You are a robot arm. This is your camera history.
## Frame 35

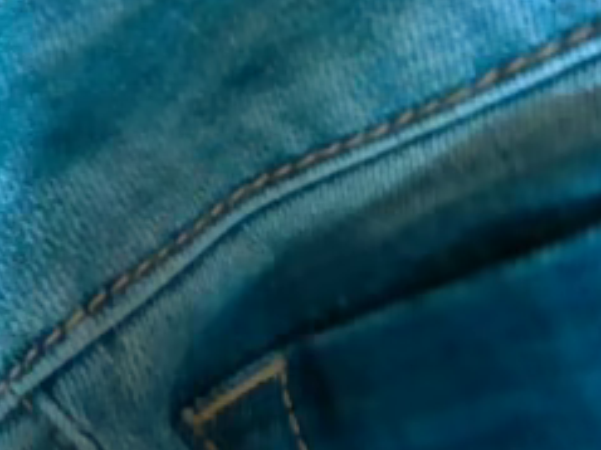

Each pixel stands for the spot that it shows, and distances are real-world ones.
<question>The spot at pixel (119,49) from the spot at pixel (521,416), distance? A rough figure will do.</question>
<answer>The distance separating the spot at pixel (119,49) and the spot at pixel (521,416) is roughly 0.07 meters.</answer>
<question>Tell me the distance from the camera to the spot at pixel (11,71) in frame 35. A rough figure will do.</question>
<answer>The distance from the camera to the spot at pixel (11,71) in frame 35 is 0.09 meters.</answer>
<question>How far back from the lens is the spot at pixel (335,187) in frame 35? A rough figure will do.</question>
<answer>The spot at pixel (335,187) in frame 35 has a depth from the camera of 0.10 meters.</answer>
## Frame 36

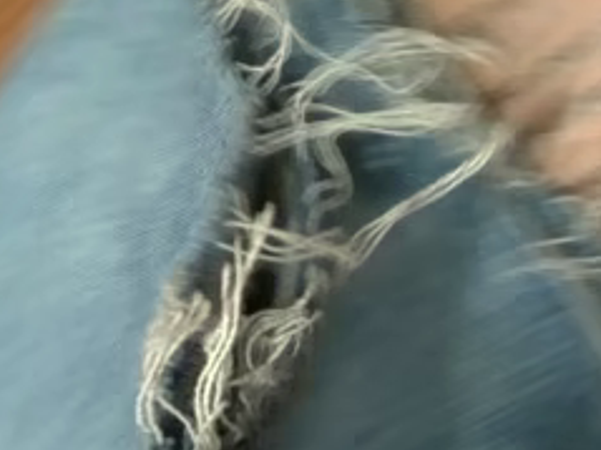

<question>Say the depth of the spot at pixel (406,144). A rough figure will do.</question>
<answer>From the viewpoint of this photo, the spot at pixel (406,144) is 0.13 meters away.</answer>
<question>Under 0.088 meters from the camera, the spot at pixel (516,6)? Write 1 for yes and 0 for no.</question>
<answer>0</answer>
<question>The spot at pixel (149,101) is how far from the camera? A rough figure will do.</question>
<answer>The distance from the camera to the spot at pixel (149,101) is 0.16 meters.</answer>
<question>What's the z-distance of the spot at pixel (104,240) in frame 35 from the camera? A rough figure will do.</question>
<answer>The depth at the spot at pixel (104,240) in frame 35 is 0.09 meters.</answer>
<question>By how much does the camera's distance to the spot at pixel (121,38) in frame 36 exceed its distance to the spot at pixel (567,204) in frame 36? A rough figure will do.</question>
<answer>The spot at pixel (121,38) in frame 36 is more remote from the camera than the spot at pixel (567,204) in frame 36 by 0.03 meters.</answer>
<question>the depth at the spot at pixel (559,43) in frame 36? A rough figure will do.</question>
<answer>The depth of the spot at pixel (559,43) in frame 36 is 0.12 meters.</answer>
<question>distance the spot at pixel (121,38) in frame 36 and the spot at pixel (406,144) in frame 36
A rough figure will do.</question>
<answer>In the real scene, the spot at pixel (121,38) in frame 36 and the spot at pixel (406,144) in frame 36 are separated by 0.06 meters, point to point.</answer>
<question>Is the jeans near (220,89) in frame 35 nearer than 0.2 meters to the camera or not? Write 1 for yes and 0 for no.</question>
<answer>1</answer>
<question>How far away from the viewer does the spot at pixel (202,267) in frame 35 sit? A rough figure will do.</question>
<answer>The depth of the spot at pixel (202,267) in frame 35 is 0.10 meters.</answer>
